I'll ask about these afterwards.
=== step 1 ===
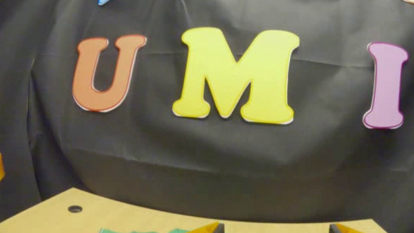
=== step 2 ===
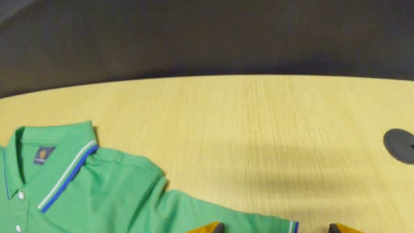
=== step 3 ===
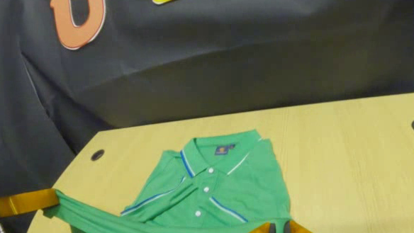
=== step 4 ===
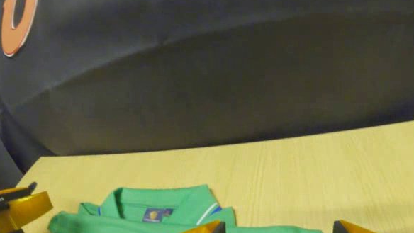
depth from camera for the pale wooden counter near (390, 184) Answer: That's 16.6 cm.
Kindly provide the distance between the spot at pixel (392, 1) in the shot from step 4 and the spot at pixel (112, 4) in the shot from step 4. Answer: I get 37.5 cm.
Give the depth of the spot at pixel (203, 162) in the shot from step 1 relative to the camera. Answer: The depth is 65.7 cm.
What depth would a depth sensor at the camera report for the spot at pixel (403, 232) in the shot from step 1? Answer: It's about 48.6 cm away.
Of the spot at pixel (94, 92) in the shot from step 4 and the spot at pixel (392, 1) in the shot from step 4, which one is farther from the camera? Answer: The farther one is the spot at pixel (94, 92) in the shot from step 4.
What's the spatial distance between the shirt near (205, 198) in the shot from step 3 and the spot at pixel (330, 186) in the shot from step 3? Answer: Looks like 20.3 cm.
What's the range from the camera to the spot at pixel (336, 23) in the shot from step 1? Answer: 60.5 cm from the camera.
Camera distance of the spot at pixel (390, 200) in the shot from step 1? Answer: 52.2 cm from the camera.
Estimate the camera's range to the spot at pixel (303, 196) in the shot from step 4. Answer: 20.3 cm.
